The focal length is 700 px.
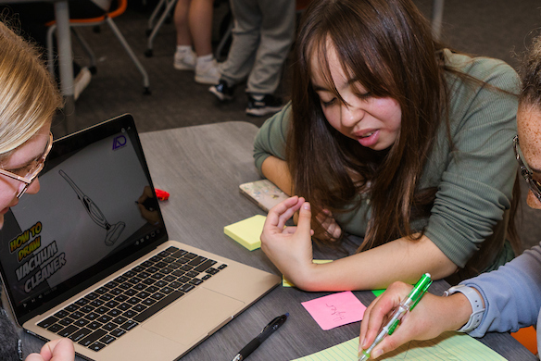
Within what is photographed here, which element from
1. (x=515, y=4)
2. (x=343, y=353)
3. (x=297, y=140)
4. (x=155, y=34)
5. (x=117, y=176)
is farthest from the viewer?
(x=515, y=4)

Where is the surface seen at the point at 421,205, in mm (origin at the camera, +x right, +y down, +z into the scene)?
(303, 50, 1377)

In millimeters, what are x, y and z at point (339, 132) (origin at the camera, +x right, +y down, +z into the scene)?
(145, -97, 1455)

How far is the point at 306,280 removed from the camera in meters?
1.17

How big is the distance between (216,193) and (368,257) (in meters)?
0.45

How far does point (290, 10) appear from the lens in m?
4.05

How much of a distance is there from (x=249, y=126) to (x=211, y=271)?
747 millimetres

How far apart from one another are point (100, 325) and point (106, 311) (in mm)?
36

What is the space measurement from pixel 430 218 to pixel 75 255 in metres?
0.65

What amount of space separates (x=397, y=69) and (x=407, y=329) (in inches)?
19.2

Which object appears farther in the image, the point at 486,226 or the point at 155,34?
the point at 155,34

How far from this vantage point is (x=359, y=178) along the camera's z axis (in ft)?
4.78

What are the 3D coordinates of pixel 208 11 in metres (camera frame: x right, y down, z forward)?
(-0.38, -1.04, 4.48)

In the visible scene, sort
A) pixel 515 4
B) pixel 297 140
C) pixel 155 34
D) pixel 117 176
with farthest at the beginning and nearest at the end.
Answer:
pixel 515 4 → pixel 155 34 → pixel 297 140 → pixel 117 176

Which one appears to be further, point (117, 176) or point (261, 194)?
point (261, 194)

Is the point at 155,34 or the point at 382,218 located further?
the point at 155,34

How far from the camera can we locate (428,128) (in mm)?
1305

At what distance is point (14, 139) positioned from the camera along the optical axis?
865 millimetres

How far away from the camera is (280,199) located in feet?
4.79

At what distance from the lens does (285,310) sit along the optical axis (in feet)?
3.73

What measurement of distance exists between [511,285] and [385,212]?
0.98ft

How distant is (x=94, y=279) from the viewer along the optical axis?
1.18 m

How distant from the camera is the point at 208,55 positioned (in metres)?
4.64
